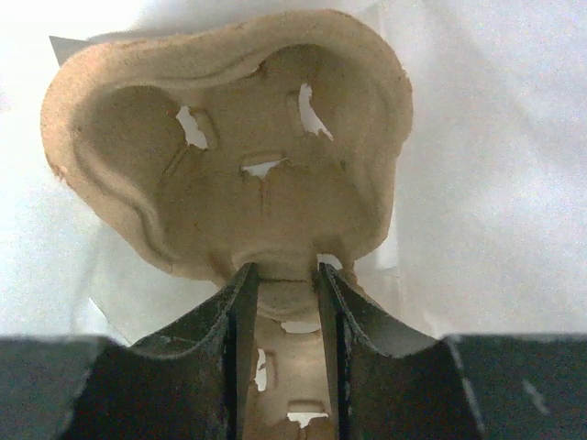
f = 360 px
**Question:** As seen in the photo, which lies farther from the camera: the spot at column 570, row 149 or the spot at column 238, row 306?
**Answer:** The spot at column 570, row 149

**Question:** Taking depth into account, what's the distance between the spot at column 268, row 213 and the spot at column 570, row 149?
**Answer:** 15.0 cm

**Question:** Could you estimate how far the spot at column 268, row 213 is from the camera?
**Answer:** 13.8 cm

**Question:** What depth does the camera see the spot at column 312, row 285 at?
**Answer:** 14.2 cm

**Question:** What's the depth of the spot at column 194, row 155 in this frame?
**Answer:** 13.6 cm

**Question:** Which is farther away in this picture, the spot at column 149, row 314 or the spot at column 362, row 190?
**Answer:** The spot at column 149, row 314

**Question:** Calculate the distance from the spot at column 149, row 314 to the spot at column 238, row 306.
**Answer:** 11.7 cm

